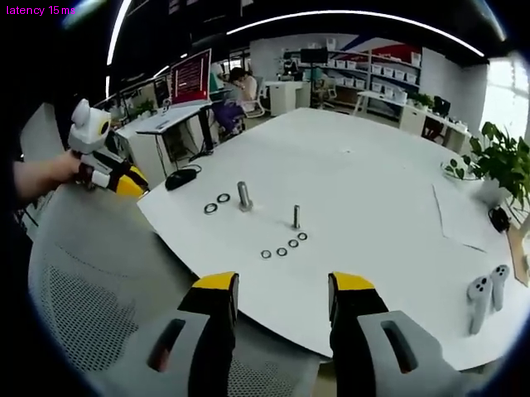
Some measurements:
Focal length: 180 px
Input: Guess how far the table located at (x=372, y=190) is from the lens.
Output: roughly 16.4 in
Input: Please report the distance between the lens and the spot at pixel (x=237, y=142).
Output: roughly 27.5 in
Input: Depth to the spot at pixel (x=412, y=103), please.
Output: roughly 83.2 in
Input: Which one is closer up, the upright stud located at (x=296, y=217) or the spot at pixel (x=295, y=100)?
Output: the upright stud located at (x=296, y=217)
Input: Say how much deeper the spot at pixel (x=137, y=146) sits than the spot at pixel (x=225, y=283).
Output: roughly 53.1 in
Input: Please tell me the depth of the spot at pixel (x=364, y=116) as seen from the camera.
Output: roughly 145.7 in
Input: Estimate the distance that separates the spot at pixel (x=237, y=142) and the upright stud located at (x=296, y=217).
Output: roughly 19.9 in
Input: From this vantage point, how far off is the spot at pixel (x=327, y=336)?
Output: roughly 7.3 in
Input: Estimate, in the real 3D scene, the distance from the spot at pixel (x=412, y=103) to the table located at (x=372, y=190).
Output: roughly 128.5 in
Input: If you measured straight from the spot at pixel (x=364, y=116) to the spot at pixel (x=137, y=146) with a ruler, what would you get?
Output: roughly 183.3 in
